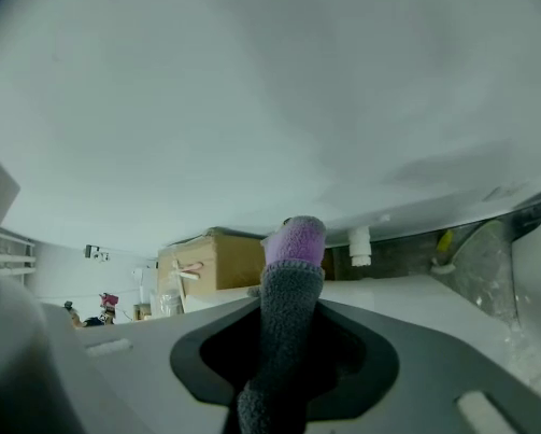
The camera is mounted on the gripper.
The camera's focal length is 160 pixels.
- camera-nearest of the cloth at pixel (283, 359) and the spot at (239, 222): the cloth at pixel (283, 359)
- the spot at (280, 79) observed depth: 7cm
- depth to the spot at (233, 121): 10cm
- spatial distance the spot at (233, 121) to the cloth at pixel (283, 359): 15cm
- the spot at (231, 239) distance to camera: 37cm
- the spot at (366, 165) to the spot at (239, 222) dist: 25cm
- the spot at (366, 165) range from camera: 14cm
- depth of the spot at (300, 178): 17cm
